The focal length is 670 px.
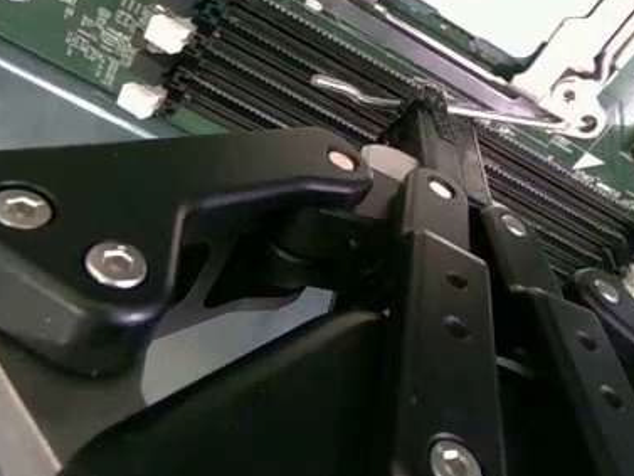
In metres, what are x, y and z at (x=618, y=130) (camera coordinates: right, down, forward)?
(0.084, -0.030, 0.176)

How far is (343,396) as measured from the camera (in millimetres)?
78

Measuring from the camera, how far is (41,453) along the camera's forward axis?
0.228 feet

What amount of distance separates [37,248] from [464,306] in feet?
0.173

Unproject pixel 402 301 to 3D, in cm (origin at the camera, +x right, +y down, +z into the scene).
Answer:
(1.1, 0.8, 8.7)

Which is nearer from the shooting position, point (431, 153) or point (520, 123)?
point (431, 153)

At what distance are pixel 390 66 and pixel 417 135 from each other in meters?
0.033

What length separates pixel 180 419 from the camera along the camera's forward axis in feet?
0.223

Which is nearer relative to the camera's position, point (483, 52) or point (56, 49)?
point (483, 52)

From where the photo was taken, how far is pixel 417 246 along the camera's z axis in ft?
0.323

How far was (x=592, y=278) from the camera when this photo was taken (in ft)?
0.397

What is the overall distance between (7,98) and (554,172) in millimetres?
149

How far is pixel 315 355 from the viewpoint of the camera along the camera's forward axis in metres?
0.082

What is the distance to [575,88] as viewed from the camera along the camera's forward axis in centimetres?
16.3

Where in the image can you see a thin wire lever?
(353,95)

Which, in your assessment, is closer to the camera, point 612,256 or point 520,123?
point 520,123

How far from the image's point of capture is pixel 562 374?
0.086 metres

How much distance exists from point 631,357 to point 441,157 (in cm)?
5.5
